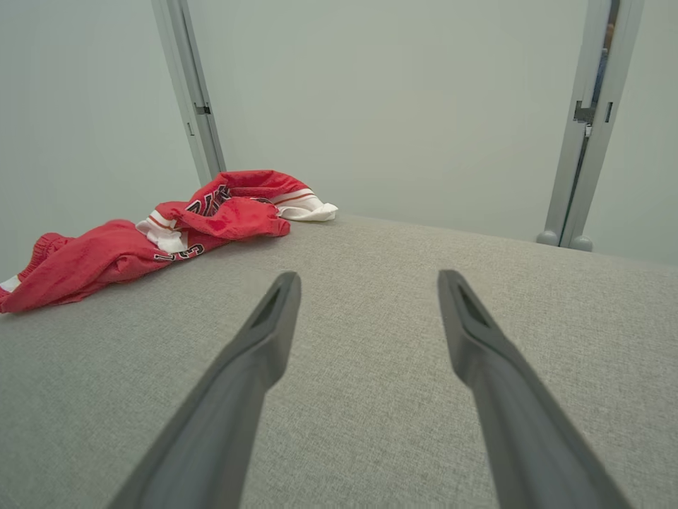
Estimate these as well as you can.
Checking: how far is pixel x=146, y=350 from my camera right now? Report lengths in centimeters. 32.2 cm
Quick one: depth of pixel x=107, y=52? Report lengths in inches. 31.0 in
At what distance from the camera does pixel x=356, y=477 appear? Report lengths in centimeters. 20.5 cm
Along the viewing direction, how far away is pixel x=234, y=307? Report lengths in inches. 14.0 in
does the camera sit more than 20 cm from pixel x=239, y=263 yes
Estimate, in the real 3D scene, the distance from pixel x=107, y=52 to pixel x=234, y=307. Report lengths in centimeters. 78.8 cm
